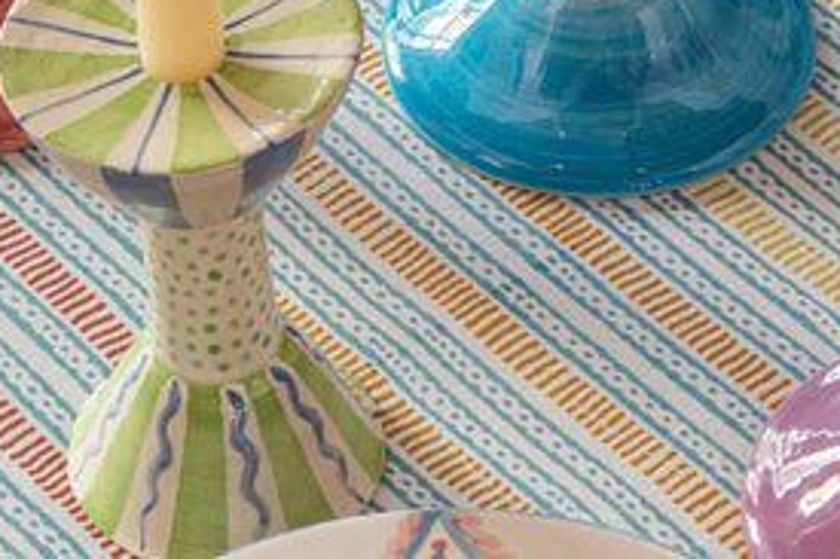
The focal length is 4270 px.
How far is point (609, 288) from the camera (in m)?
1.170
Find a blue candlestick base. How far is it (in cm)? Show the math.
Location: (600, 62)
Opposite edges: (386, 56), (814, 62)
Span in the image = √((814 − 386)² + (62 − 56)²) = 428 px
Physical span ≈ 12.1 cm
Depth = focal length × physical span / span in the image = 4270 × 12.1 / 428 = 120.7 cm
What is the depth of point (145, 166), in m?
1.000
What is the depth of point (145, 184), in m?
1.003
